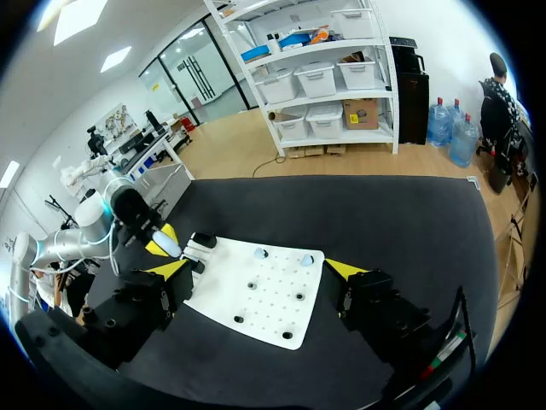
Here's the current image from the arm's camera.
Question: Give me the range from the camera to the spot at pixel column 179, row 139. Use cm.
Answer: 352.1 cm

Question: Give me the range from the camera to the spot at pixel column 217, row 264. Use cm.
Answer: 32.3 cm

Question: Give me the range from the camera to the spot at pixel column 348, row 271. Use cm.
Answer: 8.1 cm

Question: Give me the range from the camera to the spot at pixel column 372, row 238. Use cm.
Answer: 24.8 cm

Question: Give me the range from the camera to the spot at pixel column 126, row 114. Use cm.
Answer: 307.1 cm

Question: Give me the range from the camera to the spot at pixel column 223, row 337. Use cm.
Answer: 22.3 cm

